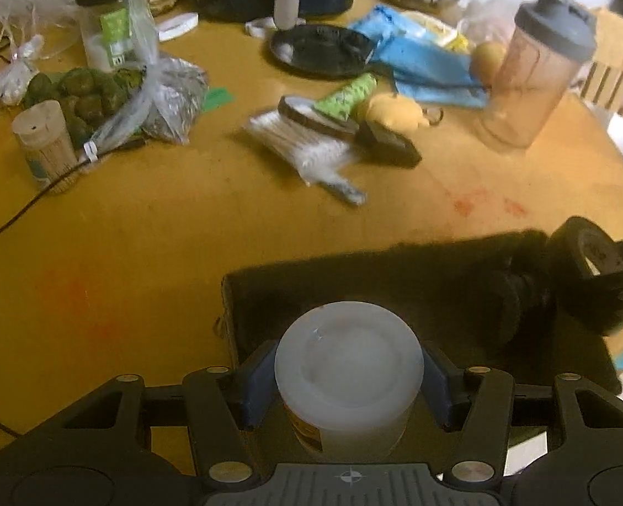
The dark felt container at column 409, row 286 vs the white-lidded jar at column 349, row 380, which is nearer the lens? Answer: the white-lidded jar
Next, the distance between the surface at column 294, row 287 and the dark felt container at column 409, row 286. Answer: 0.081 m
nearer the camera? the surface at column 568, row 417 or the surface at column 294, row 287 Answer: the surface at column 568, row 417
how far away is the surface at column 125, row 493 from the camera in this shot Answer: 0.053 m
